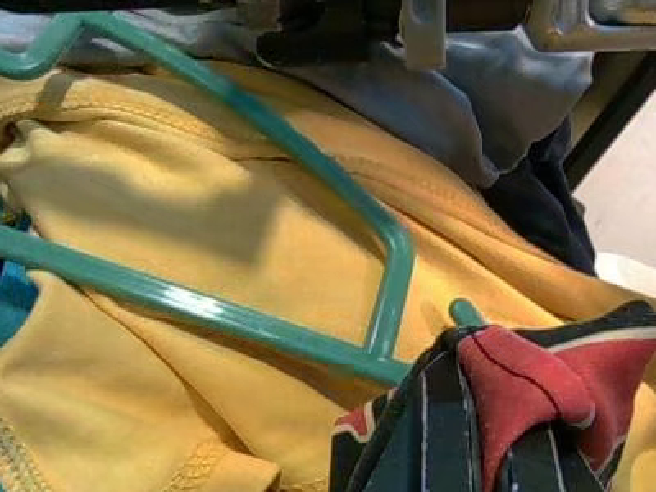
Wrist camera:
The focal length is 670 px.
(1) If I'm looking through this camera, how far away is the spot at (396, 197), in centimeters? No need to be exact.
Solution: about 23 centimeters
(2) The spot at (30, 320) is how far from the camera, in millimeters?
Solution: about 154 millimeters
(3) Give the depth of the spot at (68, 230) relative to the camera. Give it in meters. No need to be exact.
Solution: about 0.20 meters
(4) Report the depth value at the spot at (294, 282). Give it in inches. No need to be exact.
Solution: about 8 inches
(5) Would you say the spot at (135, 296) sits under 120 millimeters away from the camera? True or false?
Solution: false
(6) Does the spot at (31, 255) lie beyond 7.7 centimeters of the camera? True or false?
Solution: true
